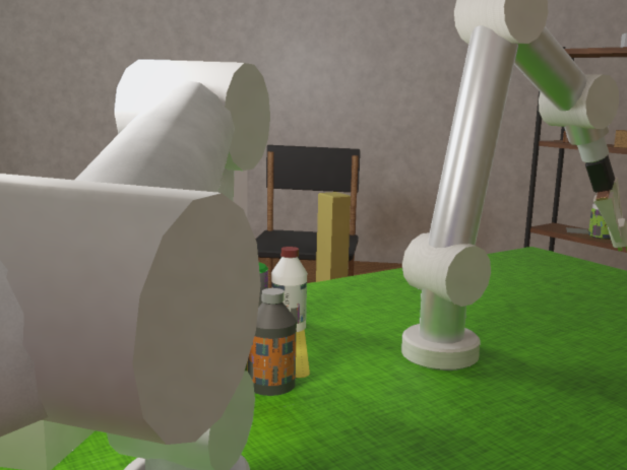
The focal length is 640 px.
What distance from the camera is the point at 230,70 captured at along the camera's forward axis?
556 mm

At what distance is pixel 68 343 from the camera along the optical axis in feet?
0.710

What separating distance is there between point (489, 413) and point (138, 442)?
1.518 ft

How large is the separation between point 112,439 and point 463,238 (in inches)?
22.48

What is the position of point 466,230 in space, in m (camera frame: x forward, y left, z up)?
(0.958, -0.233, 0.006)

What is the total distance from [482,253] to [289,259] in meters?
0.334

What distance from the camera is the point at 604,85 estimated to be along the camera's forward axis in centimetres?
107.9

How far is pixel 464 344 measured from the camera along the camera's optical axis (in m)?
0.985

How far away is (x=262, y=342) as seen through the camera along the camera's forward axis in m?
0.873

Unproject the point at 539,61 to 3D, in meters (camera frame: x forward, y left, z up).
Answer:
(0.993, -0.358, 0.277)

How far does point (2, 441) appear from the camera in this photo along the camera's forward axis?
714 mm

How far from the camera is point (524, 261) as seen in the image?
1.651 metres

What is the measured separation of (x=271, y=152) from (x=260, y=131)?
2.298 meters

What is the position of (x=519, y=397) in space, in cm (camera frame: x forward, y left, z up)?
(88.7, -29.1, -23.0)

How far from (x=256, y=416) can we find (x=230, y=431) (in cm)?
22.3

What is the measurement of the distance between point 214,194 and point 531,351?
3.024ft

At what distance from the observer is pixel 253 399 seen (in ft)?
2.163

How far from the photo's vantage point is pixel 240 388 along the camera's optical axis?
626 mm
